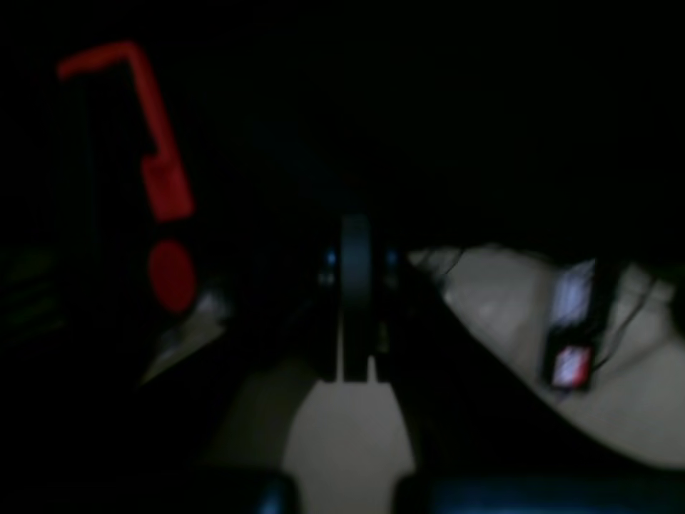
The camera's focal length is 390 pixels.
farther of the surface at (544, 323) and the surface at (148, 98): the surface at (544, 323)
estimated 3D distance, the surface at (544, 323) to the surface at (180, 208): 911 mm
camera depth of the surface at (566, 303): 816 mm
